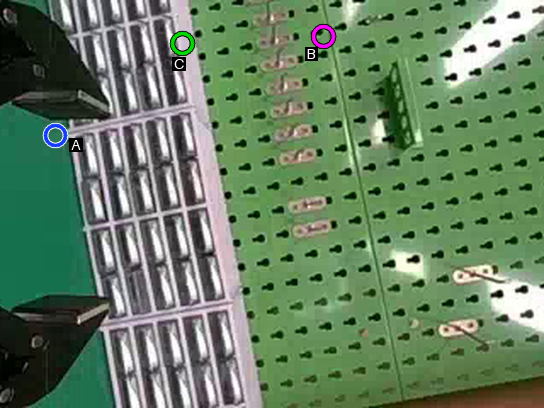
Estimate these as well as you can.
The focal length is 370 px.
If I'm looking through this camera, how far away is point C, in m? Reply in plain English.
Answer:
The camera is separated from point C by 0.638 meters.
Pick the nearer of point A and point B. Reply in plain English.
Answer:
In the comparison between point A and point B, the closer to the camera is point A.
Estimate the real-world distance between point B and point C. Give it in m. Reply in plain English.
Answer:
Going straight from point B to point C covers 0.298 meters.
